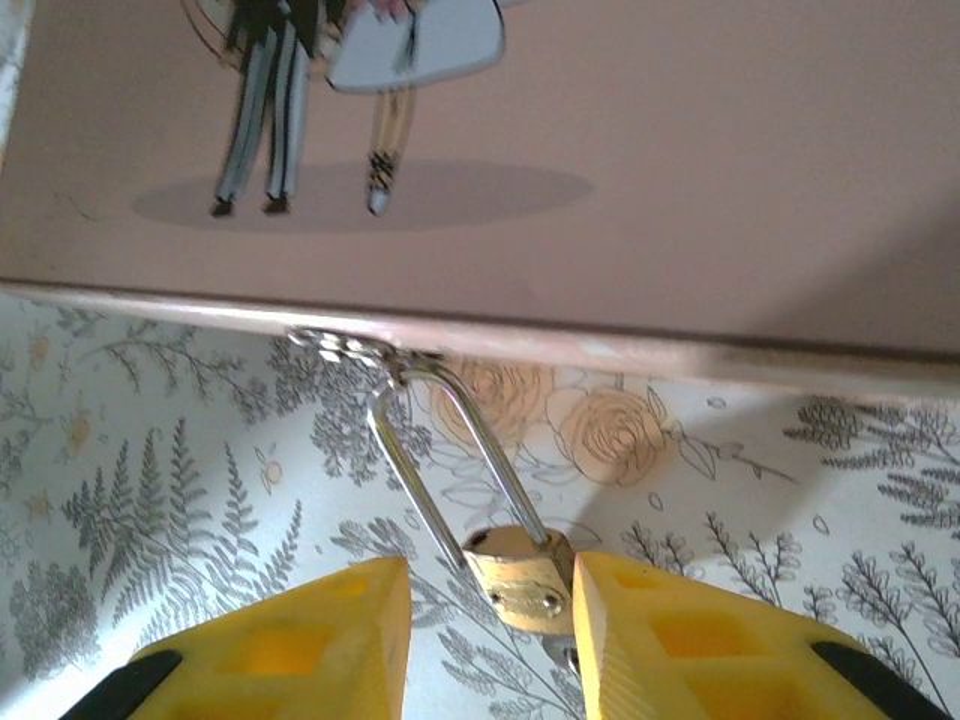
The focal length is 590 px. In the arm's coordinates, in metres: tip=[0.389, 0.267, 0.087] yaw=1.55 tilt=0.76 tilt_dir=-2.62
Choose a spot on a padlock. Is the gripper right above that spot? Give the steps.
Padlock: at (518, 578)
Spot straight below the gripper: (608, 536)
Offset right in the image: about -0.016 m
Offset up in the image: about -0.007 m
Image right, in the arm's axes = (cos(yaw), sin(yaw)) = (cos(1.55), sin(1.55)) = (0.021, 1.000)
Image up, in the arm's axes = (-sin(yaw), cos(yaw)) = (-1.000, 0.021)
Move = offset right * image right + offset up * image up = -0.016 * (0.021, 1.000) + (-0.007) * (-1.000, 0.021) = (0.007, -0.016) m
Goal = tip + move = (0.389, 0.267) + (0.007, -0.016) = (0.396, 0.251) m
Length of the move = sqrt(0.007^2 + (-0.016)^2) = 0.017 m
Lined up (within 0.02 m)? 0.017 < 0.02, so yes
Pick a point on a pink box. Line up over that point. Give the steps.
Pink box: at (675, 225)
Spot straight below the gripper: (608, 536)
Offset right in the image: about 0.035 m
Offset up in the image: about 0.047 m
Image right, in the arm's axes = (cos(yaw), sin(yaw)) = (cos(1.55), sin(1.55)) = (0.021, 1.000)
Image up, in the arm's axes = (-sin(yaw), cos(yaw)) = (-1.000, 0.021)
Move = offset right * image right + offset up * image up = 0.035 * (0.021, 1.000) + 0.047 * (-1.000, 0.021) = (-0.046, 0.036) m
Goal = tip + move = (0.389, 0.267) + (-0.046, 0.036) = (0.343, 0.303) m
Length of the move = sqrt((-0.046)^2 + 0.036^2) = 0.058 m
Lined up before the move (within 0.02 m)? 0.058 >= 0.02, so no
